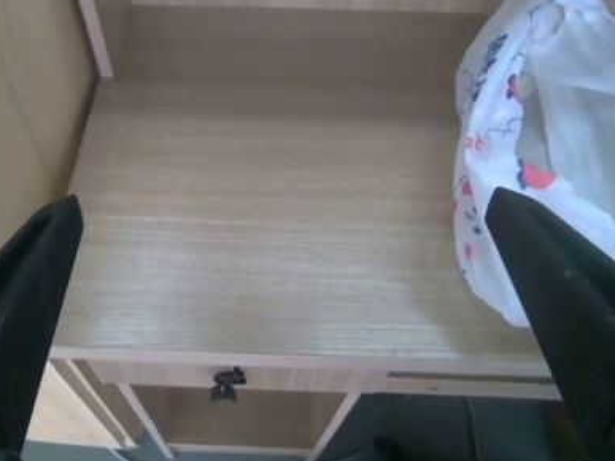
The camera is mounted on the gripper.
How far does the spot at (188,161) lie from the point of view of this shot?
about 53.8 cm
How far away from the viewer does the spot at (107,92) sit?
about 57.9 cm
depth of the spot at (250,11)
about 69.2 cm
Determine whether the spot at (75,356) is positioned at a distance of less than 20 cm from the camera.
no
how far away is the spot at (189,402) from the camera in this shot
about 97.9 cm
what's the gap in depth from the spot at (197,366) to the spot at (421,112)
about 13.7 cm
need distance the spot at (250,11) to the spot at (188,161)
about 26.9 cm
